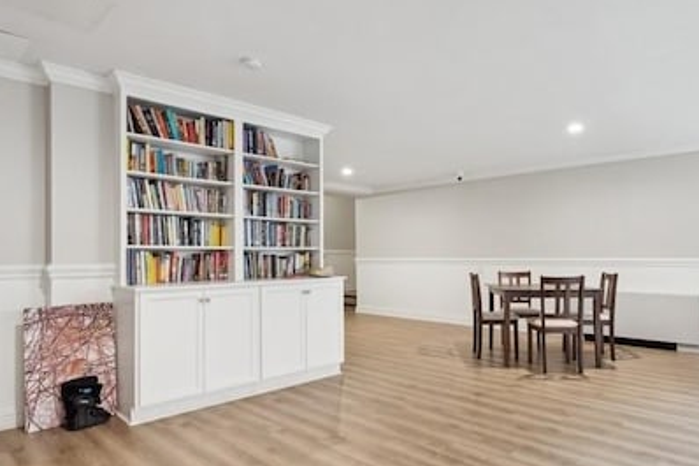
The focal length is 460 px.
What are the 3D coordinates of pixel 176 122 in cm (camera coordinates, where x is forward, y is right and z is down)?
(382, -135, -86)

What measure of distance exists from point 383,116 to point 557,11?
2170 mm

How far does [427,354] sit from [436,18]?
3701 millimetres

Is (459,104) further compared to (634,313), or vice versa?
(634,313)

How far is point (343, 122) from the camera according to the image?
467cm

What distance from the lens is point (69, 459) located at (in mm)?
2657

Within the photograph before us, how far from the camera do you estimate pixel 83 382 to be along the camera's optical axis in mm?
3211

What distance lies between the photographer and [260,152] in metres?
4.28

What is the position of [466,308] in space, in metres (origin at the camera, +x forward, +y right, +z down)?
(7.47, 1.95, 1.26)

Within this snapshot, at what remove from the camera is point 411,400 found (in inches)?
140

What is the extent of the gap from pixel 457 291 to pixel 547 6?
5.66 metres

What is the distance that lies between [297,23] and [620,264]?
210 inches

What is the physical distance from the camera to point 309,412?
11.0 feet

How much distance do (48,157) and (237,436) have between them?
2.35 metres

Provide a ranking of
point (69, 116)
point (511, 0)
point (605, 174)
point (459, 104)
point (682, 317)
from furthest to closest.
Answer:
point (605, 174) > point (682, 317) > point (459, 104) > point (69, 116) > point (511, 0)

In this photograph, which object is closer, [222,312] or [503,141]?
[222,312]

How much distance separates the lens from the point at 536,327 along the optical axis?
434 centimetres

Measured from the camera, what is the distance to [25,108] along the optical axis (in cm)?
340

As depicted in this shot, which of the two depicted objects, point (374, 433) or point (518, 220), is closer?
point (374, 433)

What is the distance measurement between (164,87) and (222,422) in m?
2.49

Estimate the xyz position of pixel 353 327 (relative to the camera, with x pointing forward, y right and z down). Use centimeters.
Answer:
(736, 10, 154)

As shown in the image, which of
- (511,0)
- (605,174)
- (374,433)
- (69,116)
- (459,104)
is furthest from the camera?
(605,174)

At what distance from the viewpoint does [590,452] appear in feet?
8.21
